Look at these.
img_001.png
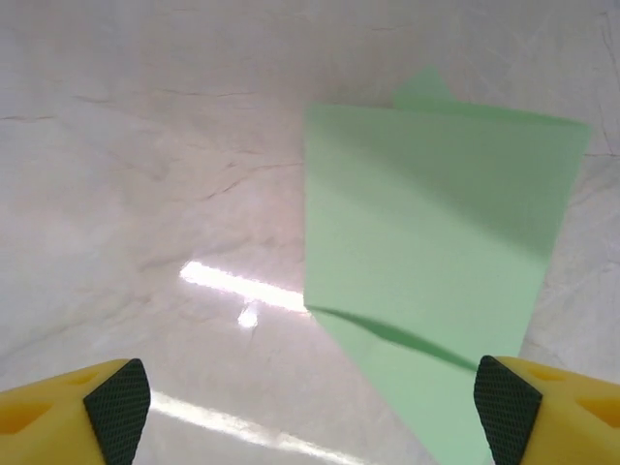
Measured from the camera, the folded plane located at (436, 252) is 0.177 m away.
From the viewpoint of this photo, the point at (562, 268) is 0.170 m away.
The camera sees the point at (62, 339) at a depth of 0.222 m.
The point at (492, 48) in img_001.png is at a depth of 0.152 m.
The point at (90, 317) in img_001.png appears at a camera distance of 0.215 m.
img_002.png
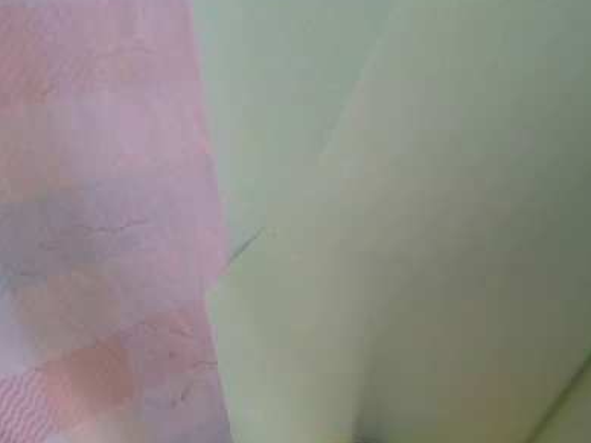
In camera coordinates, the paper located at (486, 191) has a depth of 0.061 m.
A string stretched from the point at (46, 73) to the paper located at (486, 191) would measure 0.122 m.
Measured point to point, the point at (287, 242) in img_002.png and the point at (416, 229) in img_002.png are 0.027 m apart.
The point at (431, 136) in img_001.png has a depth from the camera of 0.164 m.
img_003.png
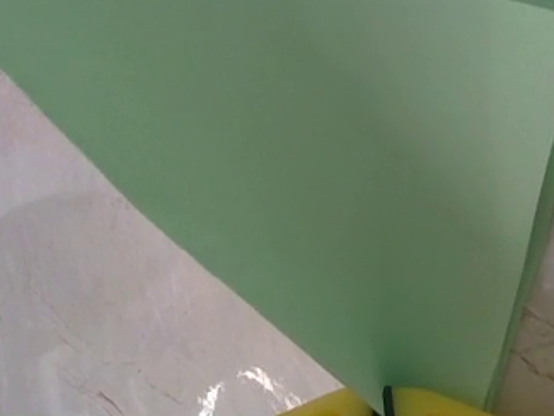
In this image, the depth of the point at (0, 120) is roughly 0.206 m.
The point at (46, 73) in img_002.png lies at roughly 0.149 m from the camera.
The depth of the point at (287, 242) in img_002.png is 0.092 m.
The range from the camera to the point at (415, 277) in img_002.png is 0.073 m.
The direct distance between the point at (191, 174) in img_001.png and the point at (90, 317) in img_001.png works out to 0.106 m.
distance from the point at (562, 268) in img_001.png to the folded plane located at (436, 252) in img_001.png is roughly 0.056 m
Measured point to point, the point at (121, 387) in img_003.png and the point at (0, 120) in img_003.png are 0.091 m apart.
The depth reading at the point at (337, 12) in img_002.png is 0.070 m.
